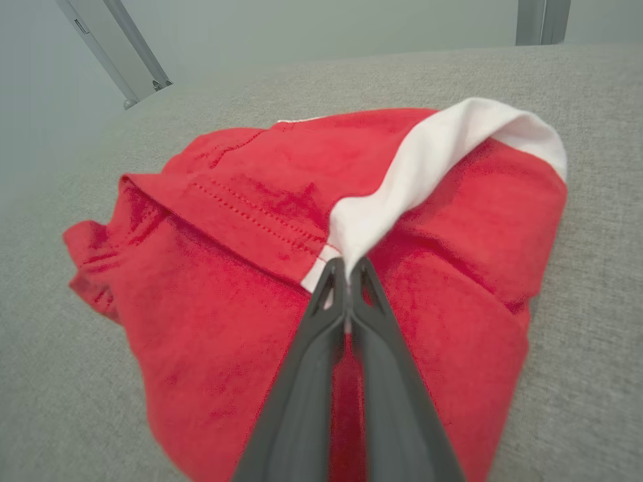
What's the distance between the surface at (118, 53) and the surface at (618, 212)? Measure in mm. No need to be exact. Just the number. 1179
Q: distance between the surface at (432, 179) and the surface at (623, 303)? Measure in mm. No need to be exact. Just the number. 78
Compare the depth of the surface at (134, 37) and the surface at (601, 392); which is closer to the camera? surface at (601, 392)
